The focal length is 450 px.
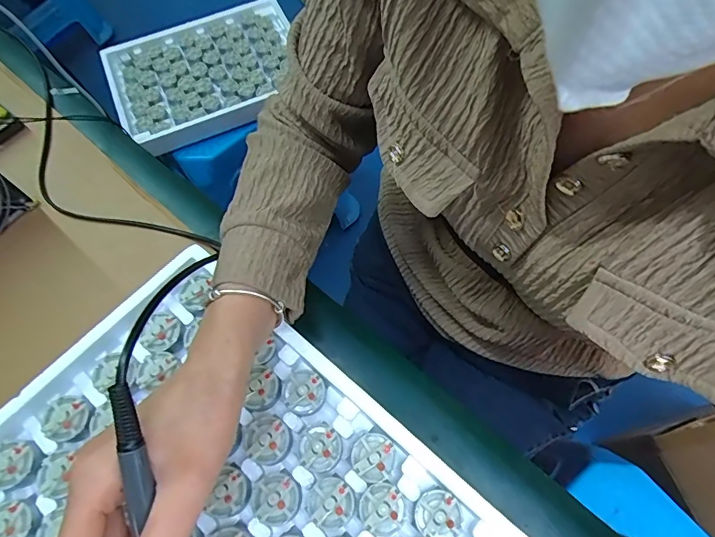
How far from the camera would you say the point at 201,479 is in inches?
8.99

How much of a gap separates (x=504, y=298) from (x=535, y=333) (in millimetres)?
40

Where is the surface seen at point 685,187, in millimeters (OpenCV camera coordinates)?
(135, -33, 184)

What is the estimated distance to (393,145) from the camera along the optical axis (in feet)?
0.944

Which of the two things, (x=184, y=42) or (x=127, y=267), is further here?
(x=184, y=42)

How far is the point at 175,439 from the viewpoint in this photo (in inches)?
9.30

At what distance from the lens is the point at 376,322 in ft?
1.767

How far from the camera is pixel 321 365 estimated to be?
0.333 meters

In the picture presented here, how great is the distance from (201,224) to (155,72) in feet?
1.794

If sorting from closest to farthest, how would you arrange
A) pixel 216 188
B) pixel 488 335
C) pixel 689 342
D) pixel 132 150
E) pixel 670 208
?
pixel 670 208 < pixel 689 342 < pixel 488 335 < pixel 132 150 < pixel 216 188

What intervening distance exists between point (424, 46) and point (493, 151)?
6.6 cm

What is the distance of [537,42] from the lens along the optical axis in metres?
0.175

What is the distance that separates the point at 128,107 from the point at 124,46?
0.361 ft

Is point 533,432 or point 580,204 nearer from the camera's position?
point 580,204

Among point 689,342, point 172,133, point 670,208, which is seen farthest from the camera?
point 172,133

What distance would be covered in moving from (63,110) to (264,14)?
0.514m

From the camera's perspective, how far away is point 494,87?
0.217 m

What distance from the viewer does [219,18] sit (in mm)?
866

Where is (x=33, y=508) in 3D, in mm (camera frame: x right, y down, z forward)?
(-217, 161, 306)

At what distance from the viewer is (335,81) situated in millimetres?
312

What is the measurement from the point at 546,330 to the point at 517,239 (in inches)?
6.12

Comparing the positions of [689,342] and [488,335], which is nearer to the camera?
[689,342]

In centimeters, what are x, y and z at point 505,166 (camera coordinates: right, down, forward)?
(8.2, -5.6, 24.7)
